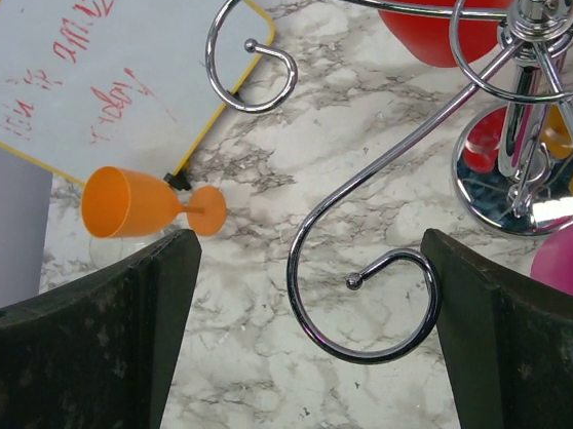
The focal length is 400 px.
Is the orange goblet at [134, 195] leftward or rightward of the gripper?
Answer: Left.
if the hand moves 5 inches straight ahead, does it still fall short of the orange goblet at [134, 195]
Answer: Yes.
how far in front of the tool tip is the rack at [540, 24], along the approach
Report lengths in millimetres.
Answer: 86 millimetres.
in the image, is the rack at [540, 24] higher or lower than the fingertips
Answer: Higher.
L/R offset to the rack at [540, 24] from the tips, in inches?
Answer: 4.0 inches right.
